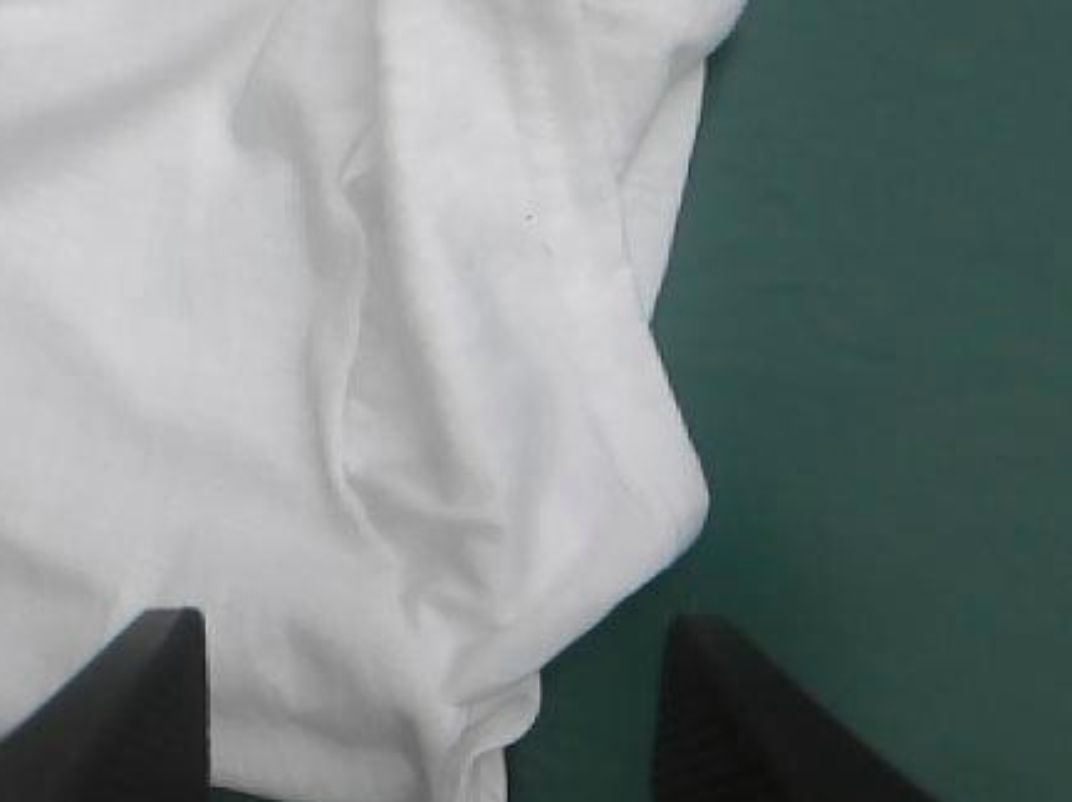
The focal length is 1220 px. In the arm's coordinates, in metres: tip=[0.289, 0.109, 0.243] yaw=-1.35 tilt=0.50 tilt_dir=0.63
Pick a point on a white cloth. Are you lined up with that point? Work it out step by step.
White cloth: at (164, 224)
Going straight down, the gripper lands at: (556, 595)
Error right in the picture ≈ -0.098 m
Error up in the picture ≈ 0.084 m
Picture right, in the arm's axes = (cos(yaw), sin(yaw)) = (cos(-1.35), sin(-1.35)) = (0.219, -0.976)
Picture up, in the arm's axes = (-sin(yaw), cos(yaw)) = (0.976, 0.219)
Move = error right × picture right + error up × picture up = -0.098 × (0.219, -0.976) + 0.084 × (0.976, 0.219) = (0.061, 0.114) m
Target = tip + move = (0.289, 0.109) + (0.061, 0.114) = (0.350, 0.223) m
Length of the move = √(0.061² + 0.114²) = 0.129 m
Lined up (within 0.02 m)? 0.129 ≥ 0.02, so no
